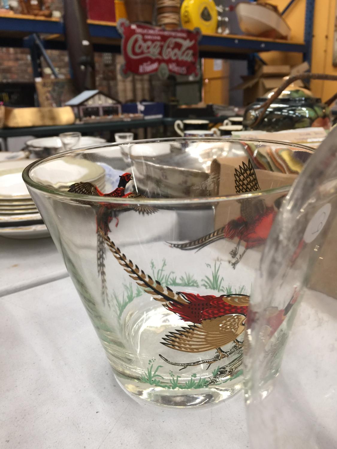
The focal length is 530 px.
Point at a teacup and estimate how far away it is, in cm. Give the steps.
Position in the image: (190, 125)
Opposite edges: (174, 127), (209, 122)
Span in the image = √((209 - 174)² + (127 - 122)²) = 35 px
Actual span ≈ 11.5 cm
Depth = focal length × actual span / span in the image = 530 × 11.5 / 35 = 174.1 cm
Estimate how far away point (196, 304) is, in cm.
72.6
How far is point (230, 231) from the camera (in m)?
0.716
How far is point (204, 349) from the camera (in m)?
0.735
